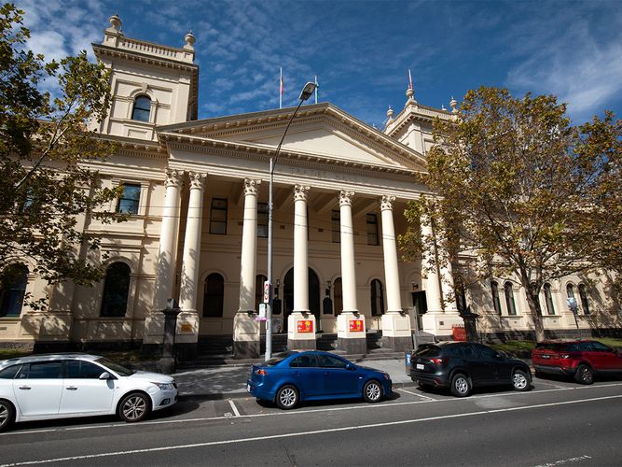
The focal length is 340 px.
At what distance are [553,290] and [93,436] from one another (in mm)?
33713

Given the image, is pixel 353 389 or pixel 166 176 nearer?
pixel 353 389

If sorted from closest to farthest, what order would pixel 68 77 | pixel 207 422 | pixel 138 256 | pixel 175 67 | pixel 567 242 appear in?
pixel 207 422 < pixel 68 77 < pixel 567 242 < pixel 138 256 < pixel 175 67

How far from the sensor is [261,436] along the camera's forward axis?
6.49 meters

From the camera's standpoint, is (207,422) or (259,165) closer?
(207,422)

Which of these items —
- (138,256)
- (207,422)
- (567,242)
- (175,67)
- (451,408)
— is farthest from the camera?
(175,67)

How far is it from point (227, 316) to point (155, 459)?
51.7ft

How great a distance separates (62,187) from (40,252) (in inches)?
109

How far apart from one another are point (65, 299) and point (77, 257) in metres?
2.20

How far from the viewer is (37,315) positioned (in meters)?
16.2

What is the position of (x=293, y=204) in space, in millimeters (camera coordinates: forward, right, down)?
(23202, -1255, -2026)

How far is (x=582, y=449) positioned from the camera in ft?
19.4

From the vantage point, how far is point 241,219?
23.1m

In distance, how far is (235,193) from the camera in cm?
2265

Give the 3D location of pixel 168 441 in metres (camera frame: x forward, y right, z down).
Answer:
(6.15, -2.66, 3.85)

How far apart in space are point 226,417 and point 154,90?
2110 cm

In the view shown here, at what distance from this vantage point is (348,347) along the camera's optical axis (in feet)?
59.6

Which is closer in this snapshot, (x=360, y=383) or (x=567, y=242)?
(x=360, y=383)

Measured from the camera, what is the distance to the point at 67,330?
16216mm

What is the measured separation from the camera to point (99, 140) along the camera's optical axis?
1269cm

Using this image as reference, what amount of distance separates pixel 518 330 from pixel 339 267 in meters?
14.9

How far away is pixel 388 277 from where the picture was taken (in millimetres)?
20775

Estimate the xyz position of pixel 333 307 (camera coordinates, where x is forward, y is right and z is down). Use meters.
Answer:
(23.73, 1.53, 5.20)
